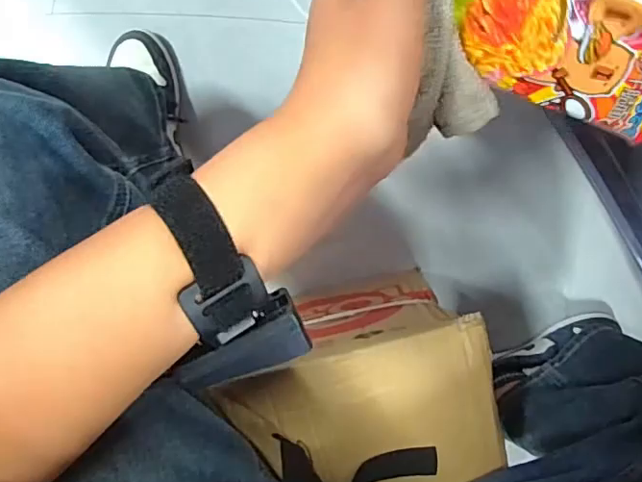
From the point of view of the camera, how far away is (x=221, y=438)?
0.381 m

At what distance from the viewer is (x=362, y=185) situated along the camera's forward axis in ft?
0.850

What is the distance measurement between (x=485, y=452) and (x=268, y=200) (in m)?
0.391

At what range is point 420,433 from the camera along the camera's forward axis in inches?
20.05

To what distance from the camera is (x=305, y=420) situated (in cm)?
51.0

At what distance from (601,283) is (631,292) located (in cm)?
5.3

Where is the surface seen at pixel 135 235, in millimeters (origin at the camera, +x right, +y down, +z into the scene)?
(-75, -3, 231)

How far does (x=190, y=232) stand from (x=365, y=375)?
1.010ft

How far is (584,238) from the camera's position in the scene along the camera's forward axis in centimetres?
83.0

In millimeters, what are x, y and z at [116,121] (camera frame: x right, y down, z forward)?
(-175, -102, 476)

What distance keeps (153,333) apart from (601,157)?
1.937ft

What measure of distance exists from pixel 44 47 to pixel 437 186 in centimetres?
58.5

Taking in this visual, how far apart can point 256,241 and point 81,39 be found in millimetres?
631

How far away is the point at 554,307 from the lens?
32.59 inches

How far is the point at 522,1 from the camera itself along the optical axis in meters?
0.248

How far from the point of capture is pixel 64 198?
0.941 ft

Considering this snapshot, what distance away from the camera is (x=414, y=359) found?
1.642 ft

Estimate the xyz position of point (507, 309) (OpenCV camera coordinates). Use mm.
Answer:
(266, 98, 810)
